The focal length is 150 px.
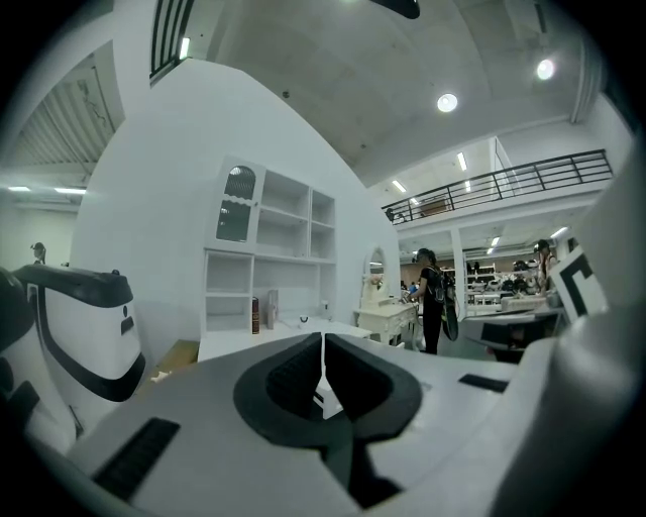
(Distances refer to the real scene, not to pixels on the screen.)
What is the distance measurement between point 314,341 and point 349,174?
2.387m

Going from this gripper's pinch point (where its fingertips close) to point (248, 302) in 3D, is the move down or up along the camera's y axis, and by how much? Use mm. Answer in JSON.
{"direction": "down", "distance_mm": 221}

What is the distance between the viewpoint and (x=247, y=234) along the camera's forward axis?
88.7cm

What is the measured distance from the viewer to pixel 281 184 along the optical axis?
3.875 feet

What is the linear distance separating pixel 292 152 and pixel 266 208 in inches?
34.96

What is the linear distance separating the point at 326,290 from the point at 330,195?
901 millimetres

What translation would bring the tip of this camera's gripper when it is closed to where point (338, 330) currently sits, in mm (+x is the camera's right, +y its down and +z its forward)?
(108, 470, 926)

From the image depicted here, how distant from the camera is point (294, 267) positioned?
4.455 ft

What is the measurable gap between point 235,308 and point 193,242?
21.64 inches

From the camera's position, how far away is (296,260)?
1.122m

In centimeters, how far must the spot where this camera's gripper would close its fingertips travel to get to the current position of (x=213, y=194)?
103.3

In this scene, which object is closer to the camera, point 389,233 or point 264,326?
point 264,326

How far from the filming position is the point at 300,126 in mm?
1553

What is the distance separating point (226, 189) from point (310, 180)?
3.154 feet

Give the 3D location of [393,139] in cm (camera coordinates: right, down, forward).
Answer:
(254.5, -427.6, 440.9)

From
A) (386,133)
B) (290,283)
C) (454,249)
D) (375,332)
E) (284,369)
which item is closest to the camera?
(284,369)

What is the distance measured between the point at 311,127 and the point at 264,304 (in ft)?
7.302

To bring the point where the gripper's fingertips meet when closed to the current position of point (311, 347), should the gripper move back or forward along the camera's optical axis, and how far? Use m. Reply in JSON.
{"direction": "back", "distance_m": 0.018}

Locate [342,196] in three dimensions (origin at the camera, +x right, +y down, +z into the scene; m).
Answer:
(0.259, -0.795, 1.874)

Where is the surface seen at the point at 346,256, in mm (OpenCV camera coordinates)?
(288, -14, 1802)

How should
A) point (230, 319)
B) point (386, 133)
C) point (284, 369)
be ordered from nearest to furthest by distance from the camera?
point (284, 369), point (230, 319), point (386, 133)

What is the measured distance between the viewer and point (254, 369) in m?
0.061

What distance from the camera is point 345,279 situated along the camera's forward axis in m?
1.764

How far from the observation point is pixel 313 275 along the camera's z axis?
1.478 meters

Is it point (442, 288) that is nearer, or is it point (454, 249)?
point (442, 288)

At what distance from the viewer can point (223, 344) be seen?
0.646 m

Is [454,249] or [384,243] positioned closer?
[384,243]
